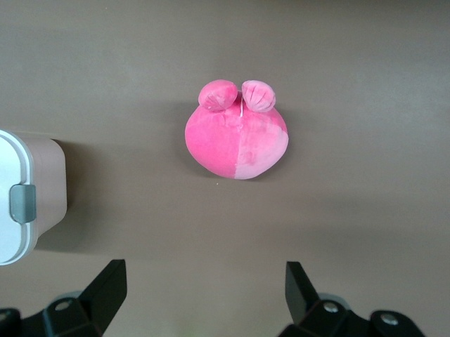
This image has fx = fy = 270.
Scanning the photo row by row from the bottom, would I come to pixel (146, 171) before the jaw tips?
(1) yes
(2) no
(2) no
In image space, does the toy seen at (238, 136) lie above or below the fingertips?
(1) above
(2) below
(1) above
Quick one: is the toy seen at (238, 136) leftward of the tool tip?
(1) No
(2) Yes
(1) No
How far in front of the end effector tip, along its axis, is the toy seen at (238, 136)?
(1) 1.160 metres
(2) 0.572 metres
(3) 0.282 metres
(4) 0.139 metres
(3) 0.282 metres
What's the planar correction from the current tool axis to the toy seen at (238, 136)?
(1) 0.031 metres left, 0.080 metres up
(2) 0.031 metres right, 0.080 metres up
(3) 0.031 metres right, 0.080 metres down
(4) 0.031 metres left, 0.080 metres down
(2) 0.031 metres right, 0.080 metres up
